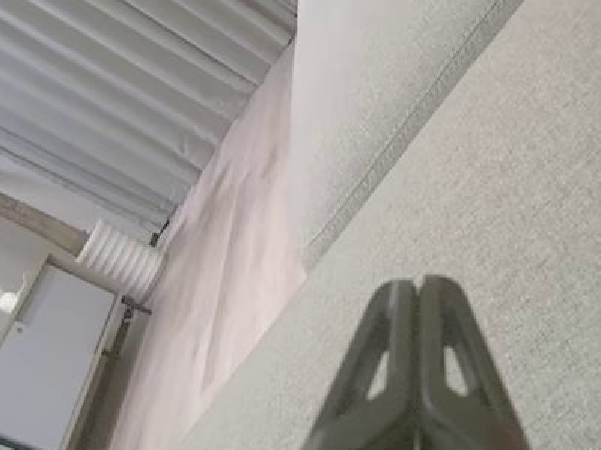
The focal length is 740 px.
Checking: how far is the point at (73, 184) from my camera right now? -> 4.30 m
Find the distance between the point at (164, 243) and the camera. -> 4.12 m
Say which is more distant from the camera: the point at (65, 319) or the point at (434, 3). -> the point at (65, 319)
